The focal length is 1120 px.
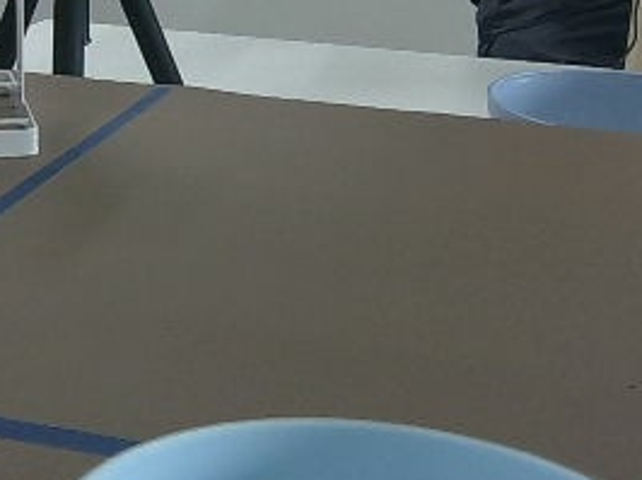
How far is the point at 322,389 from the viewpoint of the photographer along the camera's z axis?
354 mm

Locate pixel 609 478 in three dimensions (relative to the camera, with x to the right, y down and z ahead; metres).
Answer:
(0.079, 0.065, 0.320)

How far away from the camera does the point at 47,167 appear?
21.02 inches

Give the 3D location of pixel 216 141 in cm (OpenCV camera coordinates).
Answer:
(-5.6, -5.3, 59.3)

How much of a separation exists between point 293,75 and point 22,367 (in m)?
0.87

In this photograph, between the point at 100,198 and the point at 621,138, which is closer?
the point at 100,198

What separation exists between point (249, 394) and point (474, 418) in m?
0.07

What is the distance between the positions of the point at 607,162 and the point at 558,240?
12.6cm

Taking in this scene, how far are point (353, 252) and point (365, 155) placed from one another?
0.440 feet

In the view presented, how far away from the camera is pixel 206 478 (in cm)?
18.9

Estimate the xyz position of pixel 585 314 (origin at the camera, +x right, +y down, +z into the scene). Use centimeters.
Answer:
(9.6, 2.7, 41.9)

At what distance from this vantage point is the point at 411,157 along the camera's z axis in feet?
1.92

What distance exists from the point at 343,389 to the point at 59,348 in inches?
3.70

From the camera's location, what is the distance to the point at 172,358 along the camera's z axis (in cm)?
36.8

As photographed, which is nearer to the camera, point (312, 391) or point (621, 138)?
point (312, 391)

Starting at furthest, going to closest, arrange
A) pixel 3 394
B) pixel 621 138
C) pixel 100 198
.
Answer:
1. pixel 621 138
2. pixel 100 198
3. pixel 3 394

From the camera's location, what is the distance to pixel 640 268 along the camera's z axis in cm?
46.4

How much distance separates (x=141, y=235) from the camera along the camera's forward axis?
18.24 inches

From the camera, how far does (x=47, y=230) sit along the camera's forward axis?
0.46 m

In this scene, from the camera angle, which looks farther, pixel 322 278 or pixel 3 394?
pixel 322 278

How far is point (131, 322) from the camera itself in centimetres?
39.0

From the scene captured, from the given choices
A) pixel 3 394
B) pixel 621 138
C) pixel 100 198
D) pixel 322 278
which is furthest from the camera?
pixel 621 138

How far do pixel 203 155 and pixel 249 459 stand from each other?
0.39 meters
